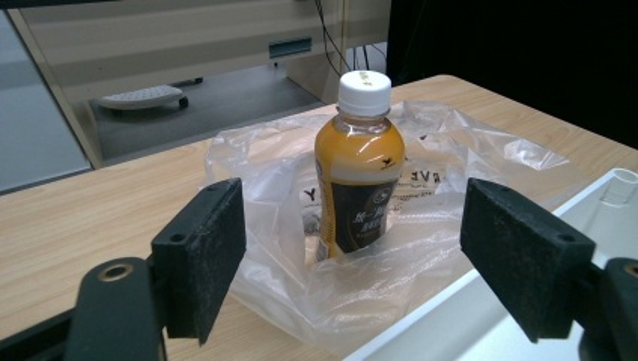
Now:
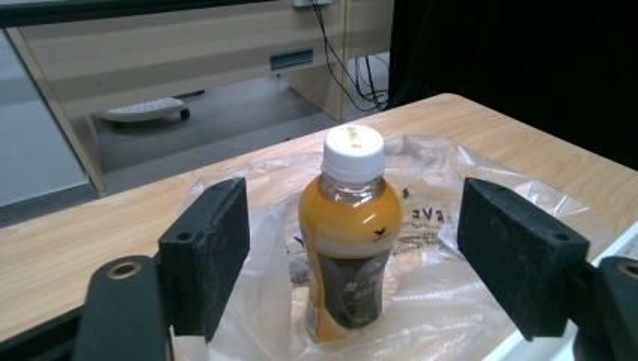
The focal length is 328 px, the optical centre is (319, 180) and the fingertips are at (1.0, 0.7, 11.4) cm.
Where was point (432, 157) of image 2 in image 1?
[430, 120]
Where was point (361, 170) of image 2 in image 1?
[372, 104]
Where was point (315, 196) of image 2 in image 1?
[330, 133]
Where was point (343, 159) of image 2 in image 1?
[356, 94]
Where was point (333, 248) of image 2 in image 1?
[345, 176]
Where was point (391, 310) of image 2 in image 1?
[396, 227]
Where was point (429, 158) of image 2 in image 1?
[427, 121]
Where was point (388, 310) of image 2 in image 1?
[393, 227]
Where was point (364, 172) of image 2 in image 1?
[375, 106]
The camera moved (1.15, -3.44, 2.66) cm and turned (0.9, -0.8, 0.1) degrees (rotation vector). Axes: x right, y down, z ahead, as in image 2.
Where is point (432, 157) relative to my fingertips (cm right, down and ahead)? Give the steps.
In image 1: (430, 120)
Lens distortion: small
With the camera's turn undone = (430, 120) rotated by (-0.9, 0.8, -0.1) degrees = (435, 125)
Shift in y = 125 − 157 = -32 px
Pixels from centre = 125 − 180 = -55 px
Depth = (focal length × move down − pixels from centre × move ahead) / shift = (328 × (-3.44) − (-55) × 2.66) / (-32) = (-1128.32 − (-146.3)) / (-32) = -982.02 / (-32) = 30.7 cm
Right of the camera = (x − centre x) × depth / focal length = (432 − 319) × 30.7 / 328 = 10.6 cm
Down from the camera = (y − centre y) × depth / focal length = (157 − 180) × 30.7 / 328 = -2.2 cm
Offset = (right, down, depth) − fingertips = (10.6, -2.2, 30.7) − (1.0, 0.7, 11.4) = (9.6, -2.9, 19.3) cm
Would closing now pinch that exact spot? no
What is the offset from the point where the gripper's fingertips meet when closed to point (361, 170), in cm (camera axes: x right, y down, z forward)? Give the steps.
In image 1: (372, 104)
Lens distortion: small
With the camera's turn undone = (372, 104) rotated by (-0.9, 0.8, -0.1) degrees = (376, 109)
Shift in y = 109 − 170 = -61 px
Pixels from centre = 109 − 180 = -71 px
Depth = (focal length × move down − pixels from centre × move ahead) / shift = (328 × (-3.44) − (-71) × 2.66) / (-61) = (-1128.32 − (-188.86)) / (-61) = -939.46 / (-61) = 15.4 cm
Right of the camera = (x − centre x) × depth / focal length = (361 − 319) × 15.4 / 328 = 2.0 cm
Down from the camera = (y − centre y) × depth / focal length = (170 − 180) × 15.4 / 328 = -0.5 cm
Offset = (right, down, depth) − fingertips = (2.0, -0.5, 15.4) − (1.0, 0.7, 11.4) = (1.0, -1.2, 4.0) cm
Would closing now pinch that exact spot? no
